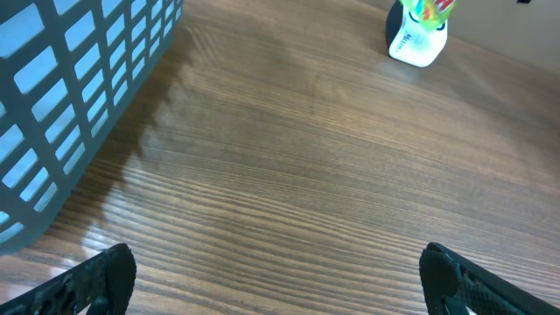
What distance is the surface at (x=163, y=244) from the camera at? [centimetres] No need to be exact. 25
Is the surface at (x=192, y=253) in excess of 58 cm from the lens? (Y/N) N
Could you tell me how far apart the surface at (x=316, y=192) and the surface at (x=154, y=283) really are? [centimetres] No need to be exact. 18
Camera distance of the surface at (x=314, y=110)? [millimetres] 389
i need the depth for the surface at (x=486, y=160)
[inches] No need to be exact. 17
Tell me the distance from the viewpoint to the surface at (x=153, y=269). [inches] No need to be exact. 9
